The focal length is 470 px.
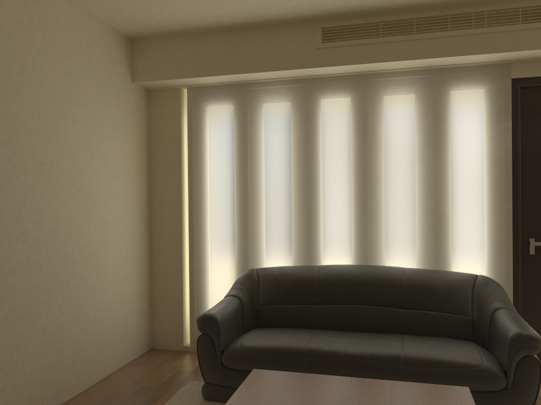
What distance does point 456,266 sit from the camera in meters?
3.96

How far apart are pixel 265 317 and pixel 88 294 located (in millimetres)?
1444

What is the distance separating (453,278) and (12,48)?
355 cm

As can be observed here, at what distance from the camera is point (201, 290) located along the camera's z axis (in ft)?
14.9

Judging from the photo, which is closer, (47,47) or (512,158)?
(47,47)

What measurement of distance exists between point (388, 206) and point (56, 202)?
268 centimetres

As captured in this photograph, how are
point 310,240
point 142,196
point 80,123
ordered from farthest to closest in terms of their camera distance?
1. point 142,196
2. point 310,240
3. point 80,123

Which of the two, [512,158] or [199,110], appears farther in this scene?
[199,110]

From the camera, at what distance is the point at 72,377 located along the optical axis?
3546 mm

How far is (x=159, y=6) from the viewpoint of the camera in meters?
3.63

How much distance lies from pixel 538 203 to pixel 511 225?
28 centimetres

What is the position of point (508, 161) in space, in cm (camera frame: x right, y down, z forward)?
(196, -34, 385)

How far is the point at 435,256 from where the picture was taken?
158 inches

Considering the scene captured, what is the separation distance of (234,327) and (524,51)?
309 cm

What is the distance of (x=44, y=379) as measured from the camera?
10.7 feet

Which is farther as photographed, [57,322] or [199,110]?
[199,110]

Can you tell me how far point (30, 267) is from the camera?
10.3 feet

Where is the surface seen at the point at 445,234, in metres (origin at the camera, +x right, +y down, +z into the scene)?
(1.49, 0.27, 3.98)

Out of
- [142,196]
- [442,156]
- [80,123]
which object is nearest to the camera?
[80,123]

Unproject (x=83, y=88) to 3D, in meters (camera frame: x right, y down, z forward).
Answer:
(-1.48, -0.90, 3.71)

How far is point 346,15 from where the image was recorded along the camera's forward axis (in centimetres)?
386

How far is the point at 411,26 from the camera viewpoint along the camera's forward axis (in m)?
3.93

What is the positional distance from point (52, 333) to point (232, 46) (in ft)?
9.01
